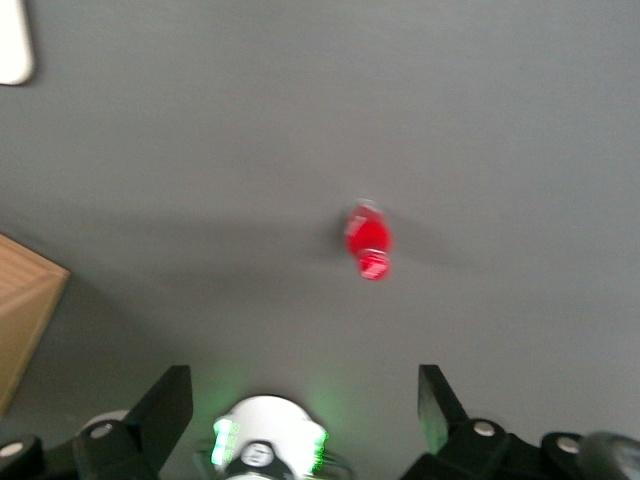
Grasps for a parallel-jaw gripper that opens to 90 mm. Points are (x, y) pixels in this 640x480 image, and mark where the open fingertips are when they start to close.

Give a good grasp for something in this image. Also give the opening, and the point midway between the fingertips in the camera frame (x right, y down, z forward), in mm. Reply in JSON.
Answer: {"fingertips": [[342, 252], [399, 260]], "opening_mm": 61, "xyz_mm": [50, 17, 410]}

